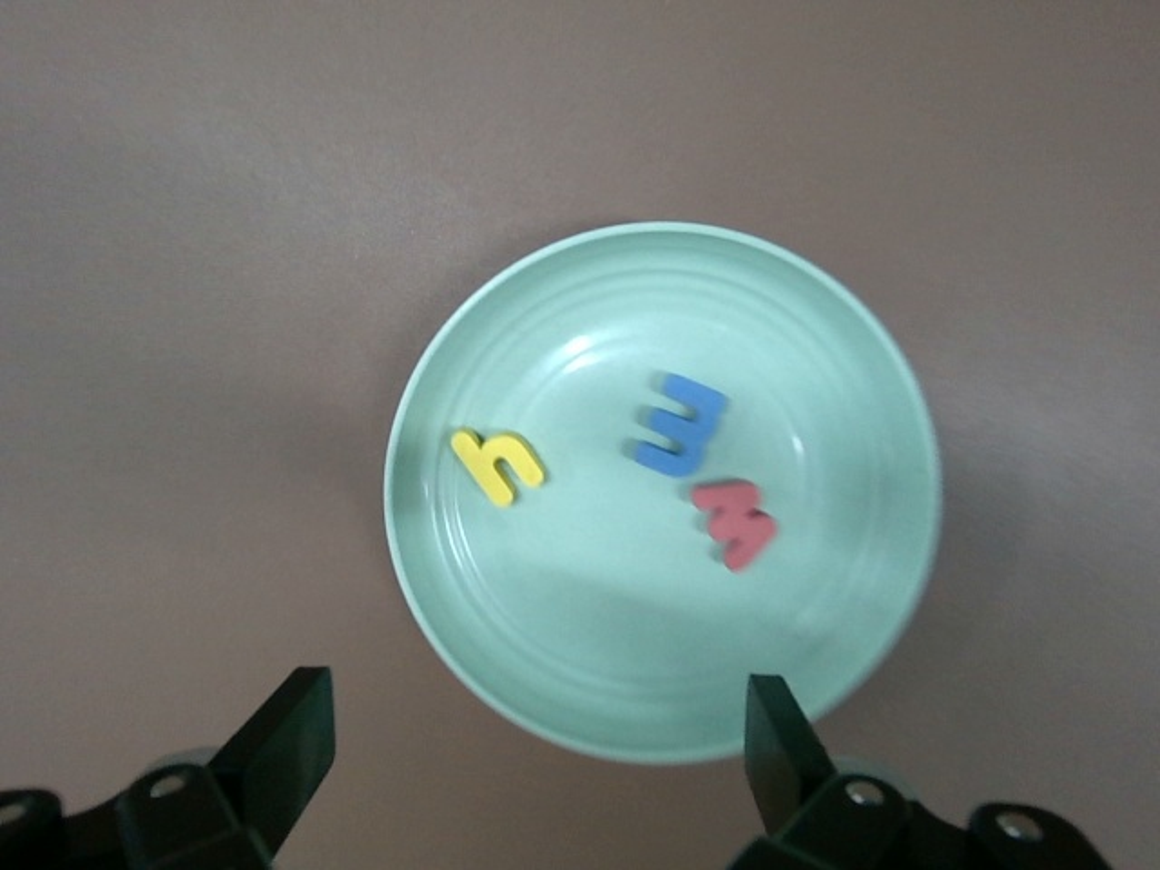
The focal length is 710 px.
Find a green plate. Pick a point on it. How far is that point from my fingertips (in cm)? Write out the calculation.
Where the fingertips would meet: pixel (541, 708), depth ≈ 16.4 cm
Green plate: pixel (586, 608), depth ≈ 28.2 cm
Forward = object depth - fingertip depth = 28.2 - 16.4 = 11.8 cm
Right of the fingertips ≈ 1.1 cm
Down from the fingertips ≈ 0.4 cm
Total distance = sqrt(forward^2 + right^2 + down^2) = sqrt(11.8^2 + 1.1^2 + 0.4^2) = 11.9 cm
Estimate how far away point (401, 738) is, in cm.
30.2
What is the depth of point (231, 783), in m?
0.112
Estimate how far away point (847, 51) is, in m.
0.251
